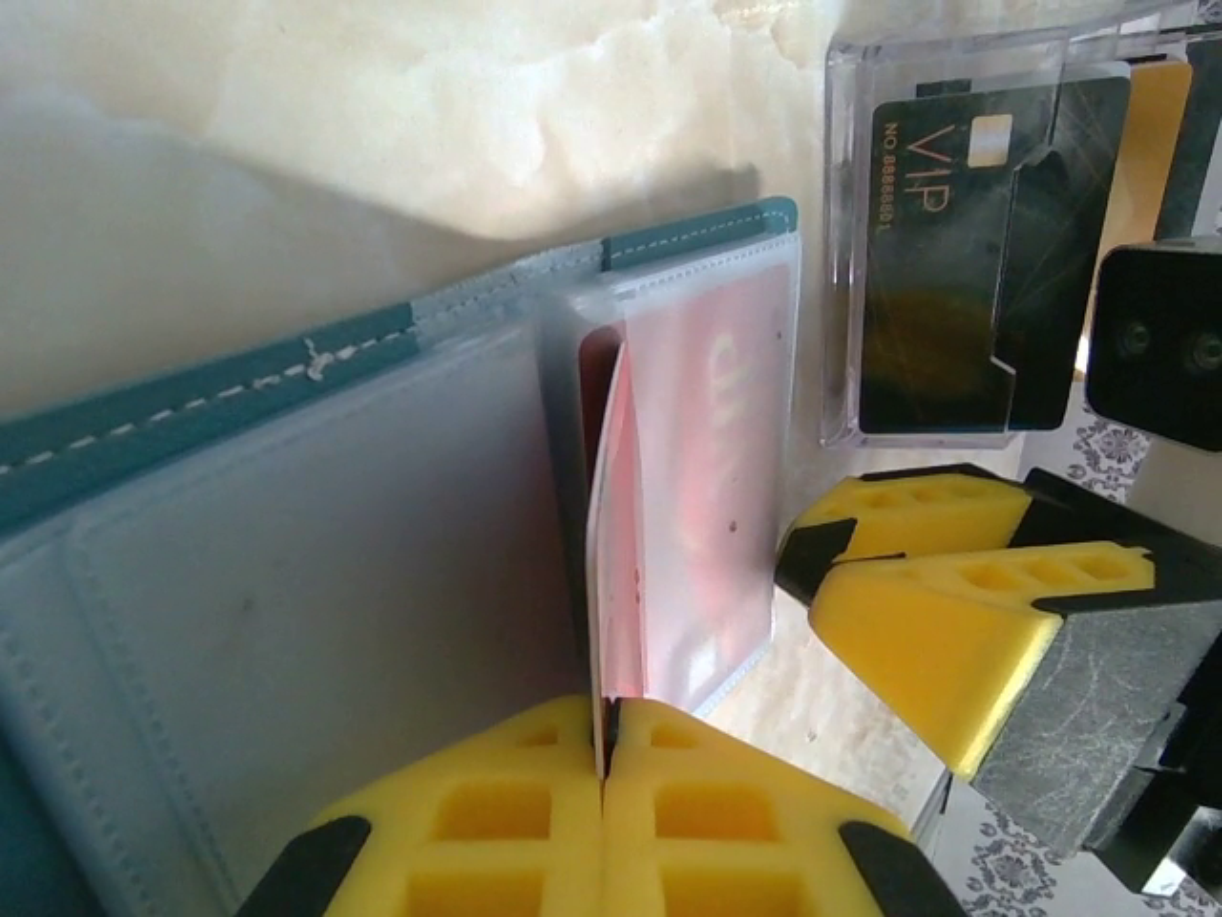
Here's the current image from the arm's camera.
1. How wide does the dark VIP credit card at pixel 990,182 measure?
54 millimeters.
2. What's the end-to-end length of the dark VIP credit card at pixel 990,182?
86 millimeters.
